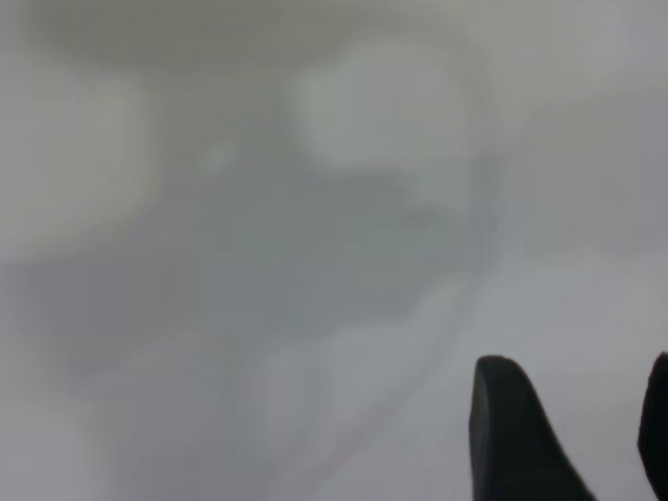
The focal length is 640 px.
[request] So how far away from us is the spot at pixel [230, 79] in this picture?
1) 208 millimetres
2) 436 millimetres
[reply] 1) 208 millimetres
[request] I'd like to know the distance between the spot at pixel [230, 79] and the spot at pixel [291, 392].
1) 187 millimetres
2) 117 millimetres
[reply] 2) 117 millimetres
[request] what is distance of the spot at pixel [291, 392] to the camera
1) 1124 millimetres
2) 244 millimetres
3) 524 millimetres
4) 114 millimetres
[reply] 2) 244 millimetres
